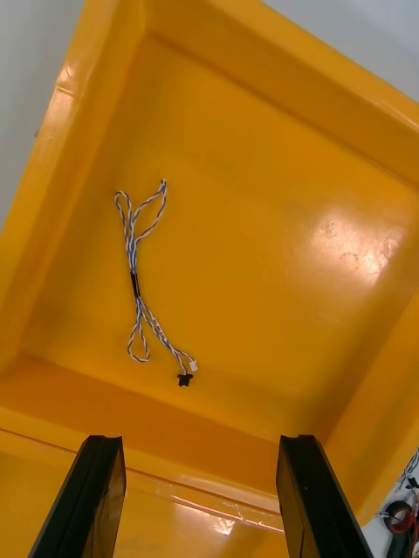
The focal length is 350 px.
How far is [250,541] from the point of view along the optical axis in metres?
0.358

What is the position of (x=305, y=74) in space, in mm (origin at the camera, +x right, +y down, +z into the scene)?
(68, -134, 224)

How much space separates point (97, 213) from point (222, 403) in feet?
0.657

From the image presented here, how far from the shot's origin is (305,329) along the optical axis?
31.2 cm

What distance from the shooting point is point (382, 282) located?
311 millimetres

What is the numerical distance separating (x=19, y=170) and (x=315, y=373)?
0.305 metres

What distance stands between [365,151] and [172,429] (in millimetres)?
278

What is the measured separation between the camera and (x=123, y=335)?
0.959 feet

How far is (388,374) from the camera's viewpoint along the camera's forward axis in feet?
1.015

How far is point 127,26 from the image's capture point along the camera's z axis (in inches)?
8.22

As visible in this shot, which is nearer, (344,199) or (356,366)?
(344,199)

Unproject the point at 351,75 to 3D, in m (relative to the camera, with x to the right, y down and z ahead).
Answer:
(0.095, -0.129, 0.216)

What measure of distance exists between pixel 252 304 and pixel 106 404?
0.147 meters

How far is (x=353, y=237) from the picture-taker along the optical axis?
0.298m

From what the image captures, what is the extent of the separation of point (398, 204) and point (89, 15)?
26.9 centimetres

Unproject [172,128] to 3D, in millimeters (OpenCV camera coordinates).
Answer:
(-23, -115, 262)

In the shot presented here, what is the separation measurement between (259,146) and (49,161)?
6.21 inches

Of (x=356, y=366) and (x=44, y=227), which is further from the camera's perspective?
(x=356, y=366)

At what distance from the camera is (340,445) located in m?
0.325

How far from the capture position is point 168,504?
13.21 inches

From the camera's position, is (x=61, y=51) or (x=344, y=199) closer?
(x=61, y=51)

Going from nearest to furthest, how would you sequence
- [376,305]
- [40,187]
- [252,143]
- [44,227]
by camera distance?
[40,187], [44,227], [252,143], [376,305]

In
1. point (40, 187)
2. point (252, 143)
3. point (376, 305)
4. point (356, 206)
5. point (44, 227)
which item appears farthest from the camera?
point (376, 305)
